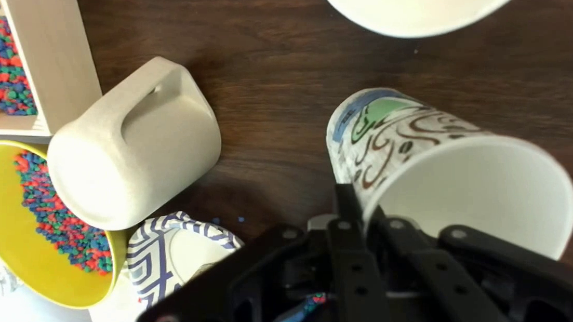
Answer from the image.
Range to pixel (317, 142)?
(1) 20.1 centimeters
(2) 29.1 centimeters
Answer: 2
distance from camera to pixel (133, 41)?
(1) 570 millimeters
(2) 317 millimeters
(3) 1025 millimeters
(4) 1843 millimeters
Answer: 2
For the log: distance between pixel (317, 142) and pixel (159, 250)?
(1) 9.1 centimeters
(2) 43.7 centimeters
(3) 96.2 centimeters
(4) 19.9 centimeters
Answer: 4
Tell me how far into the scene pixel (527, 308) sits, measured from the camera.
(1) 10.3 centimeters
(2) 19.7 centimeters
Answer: 1
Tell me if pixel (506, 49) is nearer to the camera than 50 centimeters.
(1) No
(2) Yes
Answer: 2
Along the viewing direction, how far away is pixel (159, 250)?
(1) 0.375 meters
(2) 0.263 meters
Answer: 1
